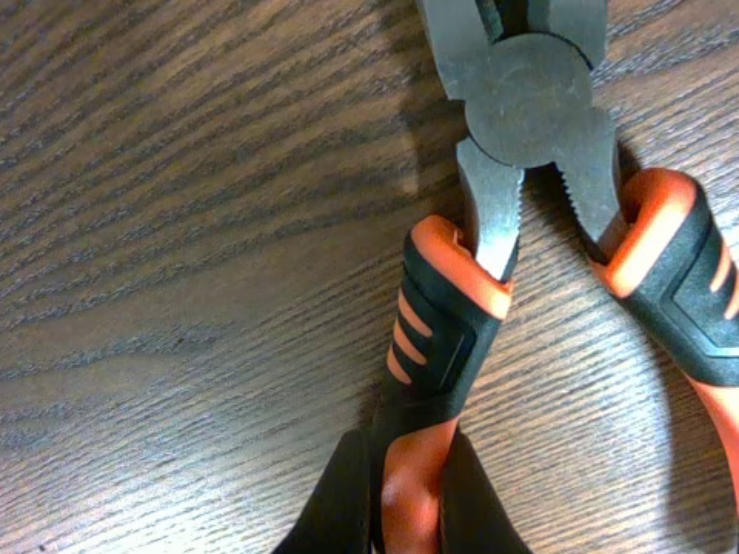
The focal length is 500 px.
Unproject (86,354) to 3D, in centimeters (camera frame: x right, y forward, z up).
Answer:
(-5.5, 10.2, -1.5)

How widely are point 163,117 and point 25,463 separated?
8.4 centimetres

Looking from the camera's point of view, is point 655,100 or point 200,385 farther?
point 200,385

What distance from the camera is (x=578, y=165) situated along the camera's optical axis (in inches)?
2.65

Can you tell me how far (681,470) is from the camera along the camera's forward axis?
0.09 meters

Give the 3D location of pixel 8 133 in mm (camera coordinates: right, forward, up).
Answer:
(-61, 89, 24)

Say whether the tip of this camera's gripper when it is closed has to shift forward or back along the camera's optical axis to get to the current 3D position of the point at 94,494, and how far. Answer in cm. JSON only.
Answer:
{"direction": "forward", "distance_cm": 1.9}

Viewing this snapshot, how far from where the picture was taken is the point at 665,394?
0.09 m

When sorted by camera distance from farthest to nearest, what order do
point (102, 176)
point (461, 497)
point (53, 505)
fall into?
point (53, 505) > point (102, 176) > point (461, 497)

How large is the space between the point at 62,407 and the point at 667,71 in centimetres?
12.7

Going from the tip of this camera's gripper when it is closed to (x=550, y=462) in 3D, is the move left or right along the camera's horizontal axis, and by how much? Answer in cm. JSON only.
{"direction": "right", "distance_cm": 2.9}

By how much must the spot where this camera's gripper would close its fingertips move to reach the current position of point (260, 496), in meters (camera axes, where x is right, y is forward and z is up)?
(-0.029, 0.013, -0.012)

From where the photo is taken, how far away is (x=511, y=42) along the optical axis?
0.07m

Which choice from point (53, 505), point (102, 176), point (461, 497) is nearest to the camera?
point (461, 497)

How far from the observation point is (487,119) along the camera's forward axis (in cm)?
6.8

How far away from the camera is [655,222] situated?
0.210 feet

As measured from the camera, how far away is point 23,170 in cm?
9.1

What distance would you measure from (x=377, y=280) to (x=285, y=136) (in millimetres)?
28

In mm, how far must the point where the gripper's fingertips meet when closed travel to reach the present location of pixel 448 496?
28

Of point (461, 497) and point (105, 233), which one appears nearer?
point (461, 497)

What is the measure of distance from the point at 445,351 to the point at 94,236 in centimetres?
6.6

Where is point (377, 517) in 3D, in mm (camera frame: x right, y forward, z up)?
(1, 79, -38)

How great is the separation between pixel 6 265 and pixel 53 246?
0.01 meters

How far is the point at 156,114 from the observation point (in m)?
0.08

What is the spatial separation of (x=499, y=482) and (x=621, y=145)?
67 millimetres

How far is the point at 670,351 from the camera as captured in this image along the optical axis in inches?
2.77
